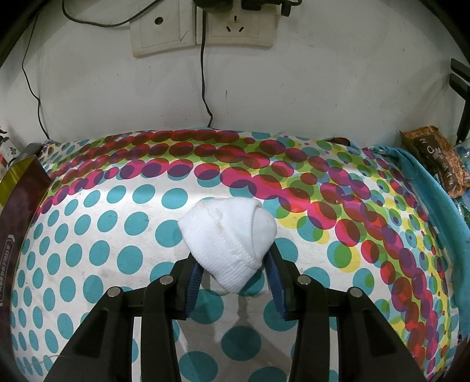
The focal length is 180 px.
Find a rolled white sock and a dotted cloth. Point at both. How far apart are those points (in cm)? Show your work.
Rolled white sock: at (229, 238), depth ≈ 8.6 cm
Dotted cloth: at (102, 235), depth ≈ 12.8 cm
Offset in the image plane ≈ 11.6 cm
Depth offset = 12.8 − 8.6 = 4.2 cm
Distance = √(offset in the image plane² + depth offset²) = √(11.6² + 4.2²) = 12.3 cm
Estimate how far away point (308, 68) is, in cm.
15.9
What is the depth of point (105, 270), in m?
0.109
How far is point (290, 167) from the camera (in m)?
0.185
